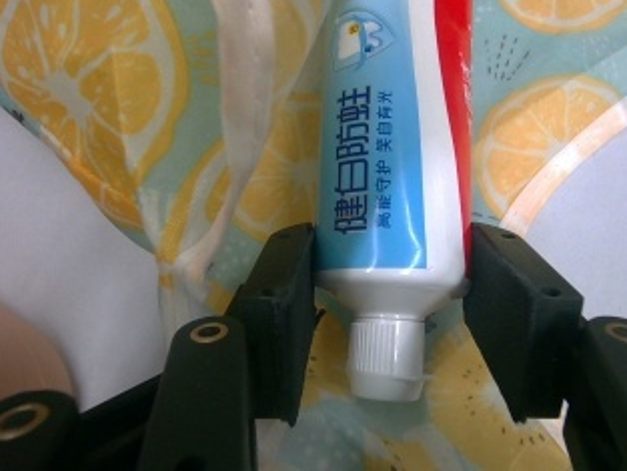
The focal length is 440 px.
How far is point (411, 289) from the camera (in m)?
0.081
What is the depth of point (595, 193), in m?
0.128
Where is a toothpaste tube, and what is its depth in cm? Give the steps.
Pixel: (393, 161)
Edge pixels: (319, 195), (469, 195)
Span in pixels = 469 - 319 = 150 px
True span ≈ 3.1 cm
Depth = focal length · true span / span in pixels = 440 · 3.1 / 150 = 9.1 cm
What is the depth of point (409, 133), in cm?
8.6
